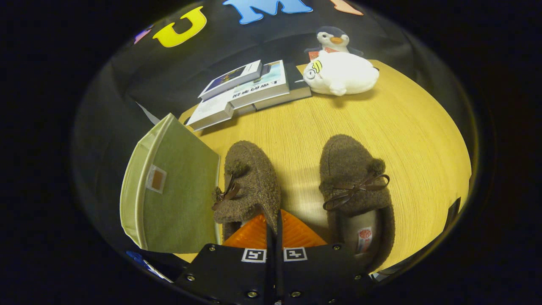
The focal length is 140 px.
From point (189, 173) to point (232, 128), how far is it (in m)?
0.20

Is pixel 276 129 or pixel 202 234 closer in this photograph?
pixel 202 234

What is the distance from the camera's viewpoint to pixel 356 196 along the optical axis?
0.12m

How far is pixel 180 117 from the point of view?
65.8 centimetres

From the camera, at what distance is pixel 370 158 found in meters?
0.14

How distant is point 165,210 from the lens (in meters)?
0.14

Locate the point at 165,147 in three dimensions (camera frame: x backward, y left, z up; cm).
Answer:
(-17.1, 17.5, 1.9)

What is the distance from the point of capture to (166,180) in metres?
0.16

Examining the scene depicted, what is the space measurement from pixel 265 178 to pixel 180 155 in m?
0.17

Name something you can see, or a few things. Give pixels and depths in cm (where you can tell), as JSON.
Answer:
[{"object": "white plush toy", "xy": [343, 74], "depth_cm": 22.5}, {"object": "wooden table", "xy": [402, 127]}, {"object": "storage box", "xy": [173, 190], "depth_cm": 16.7}, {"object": "penguin toy", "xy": [333, 40]}]

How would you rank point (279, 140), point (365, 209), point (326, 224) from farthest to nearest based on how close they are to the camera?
point (279, 140) → point (326, 224) → point (365, 209)

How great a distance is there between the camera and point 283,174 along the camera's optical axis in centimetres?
25.1

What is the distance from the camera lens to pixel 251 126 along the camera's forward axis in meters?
0.34

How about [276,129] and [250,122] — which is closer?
[276,129]

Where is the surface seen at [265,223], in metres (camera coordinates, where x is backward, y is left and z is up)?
(-0.110, 0.008, -0.066)

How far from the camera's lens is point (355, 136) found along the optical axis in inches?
9.12

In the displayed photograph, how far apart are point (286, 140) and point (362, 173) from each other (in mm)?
181

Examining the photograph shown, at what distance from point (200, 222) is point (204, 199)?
0.176 ft
